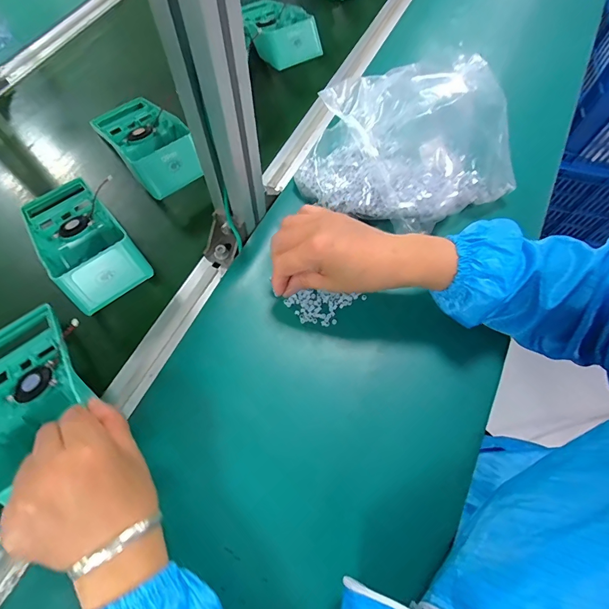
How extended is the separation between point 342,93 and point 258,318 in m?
0.274

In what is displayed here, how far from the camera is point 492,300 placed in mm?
309

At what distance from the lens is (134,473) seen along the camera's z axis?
10.06 inches

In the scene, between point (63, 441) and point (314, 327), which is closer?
point (63, 441)

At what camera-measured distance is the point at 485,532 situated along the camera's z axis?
22.3cm

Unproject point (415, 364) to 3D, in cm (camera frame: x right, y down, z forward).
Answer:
(11.4, 6.2, 37.8)

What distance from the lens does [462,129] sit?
0.415 meters

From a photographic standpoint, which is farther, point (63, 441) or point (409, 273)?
point (409, 273)

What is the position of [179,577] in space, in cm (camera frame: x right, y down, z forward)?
(-8.3, 18.2, 24.5)

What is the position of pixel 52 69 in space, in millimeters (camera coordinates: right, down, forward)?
(-384, -358, 560)

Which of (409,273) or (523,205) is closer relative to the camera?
(409,273)

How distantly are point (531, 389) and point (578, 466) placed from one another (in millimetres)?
632

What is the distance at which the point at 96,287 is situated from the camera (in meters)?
0.361

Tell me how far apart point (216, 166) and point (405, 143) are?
0.761 ft

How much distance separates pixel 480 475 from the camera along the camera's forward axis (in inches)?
13.50

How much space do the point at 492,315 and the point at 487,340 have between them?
1.45 inches

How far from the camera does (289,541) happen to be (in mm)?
307

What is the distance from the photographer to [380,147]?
40.4 cm

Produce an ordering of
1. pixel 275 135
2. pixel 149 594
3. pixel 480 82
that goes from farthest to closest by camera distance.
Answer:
pixel 275 135 > pixel 480 82 > pixel 149 594

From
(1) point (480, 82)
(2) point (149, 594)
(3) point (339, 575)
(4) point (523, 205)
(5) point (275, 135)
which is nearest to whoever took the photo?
(2) point (149, 594)

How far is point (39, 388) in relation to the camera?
1.064 feet

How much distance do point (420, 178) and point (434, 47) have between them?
375 mm

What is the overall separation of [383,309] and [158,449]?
0.829 feet
